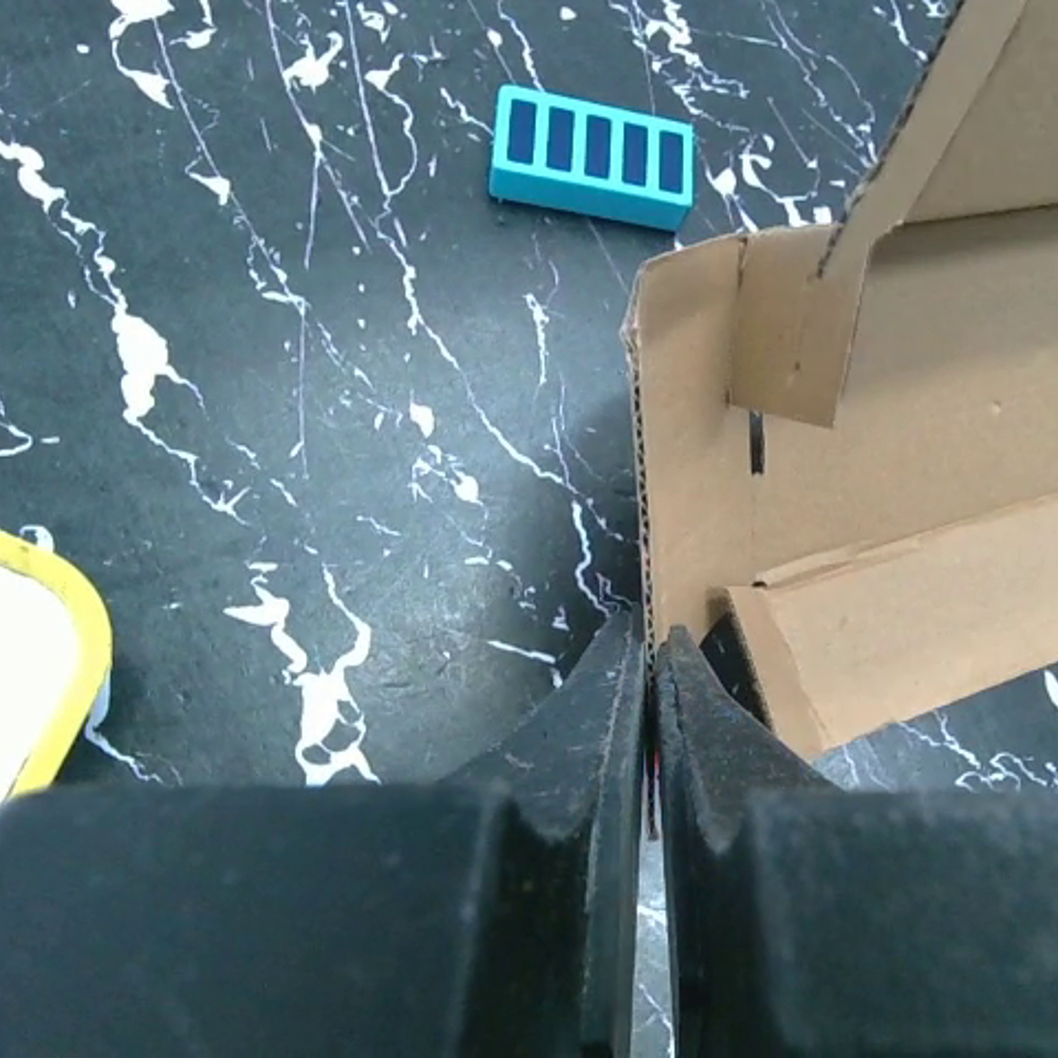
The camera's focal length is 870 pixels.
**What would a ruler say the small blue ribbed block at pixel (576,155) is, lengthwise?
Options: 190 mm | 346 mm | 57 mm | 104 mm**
57 mm

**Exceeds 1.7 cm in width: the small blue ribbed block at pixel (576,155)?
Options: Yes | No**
Yes

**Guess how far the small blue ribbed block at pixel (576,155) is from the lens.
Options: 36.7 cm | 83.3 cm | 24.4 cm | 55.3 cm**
24.4 cm

